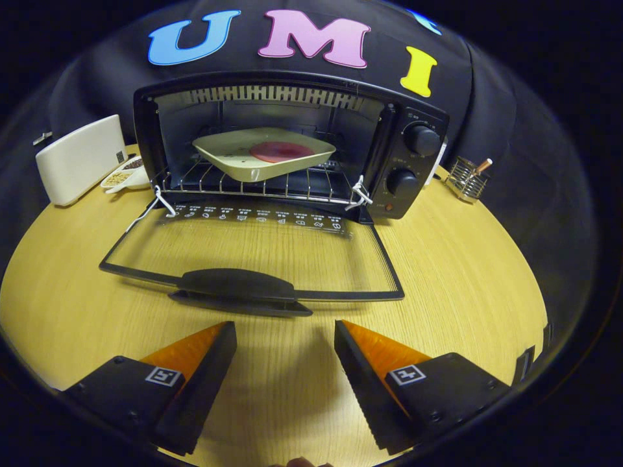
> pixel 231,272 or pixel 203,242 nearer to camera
It looks like pixel 231,272 is nearer.
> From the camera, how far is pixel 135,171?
286 mm from the camera.
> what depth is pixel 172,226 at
Its depth is about 213 mm.
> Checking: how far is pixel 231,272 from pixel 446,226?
~362 mm
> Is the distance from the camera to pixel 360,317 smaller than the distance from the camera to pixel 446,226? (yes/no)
Yes
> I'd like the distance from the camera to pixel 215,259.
I'd estimate 192 mm.
